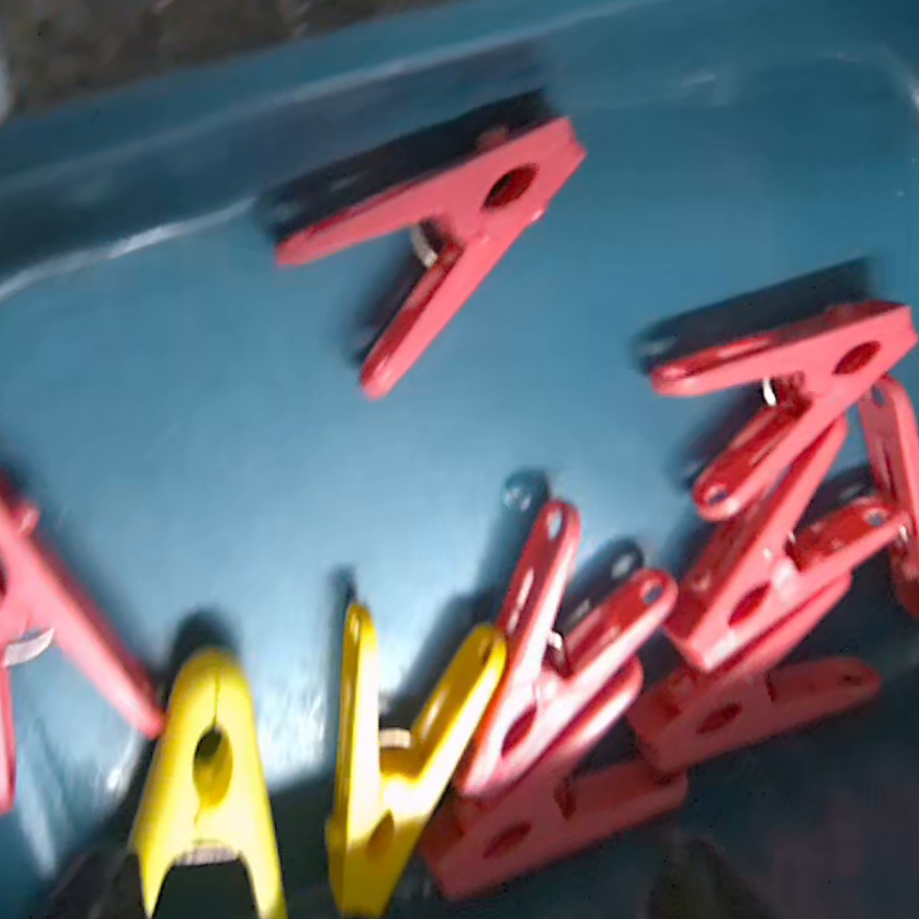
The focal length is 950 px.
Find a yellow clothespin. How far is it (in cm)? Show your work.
Position in the image: (212, 781)
Opposite edges: (131, 837), (270, 813)
Apparent size = √((270 - 131)² + (837 - 813)²) = 141 px
Actual size ≈ 2.4 cm
Depth = focal length · actual size / apparent size = 950 · 2.4 / 141 = 16.2 cm
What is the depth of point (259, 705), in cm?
18.1
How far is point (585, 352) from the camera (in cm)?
18.8
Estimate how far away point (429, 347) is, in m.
0.179
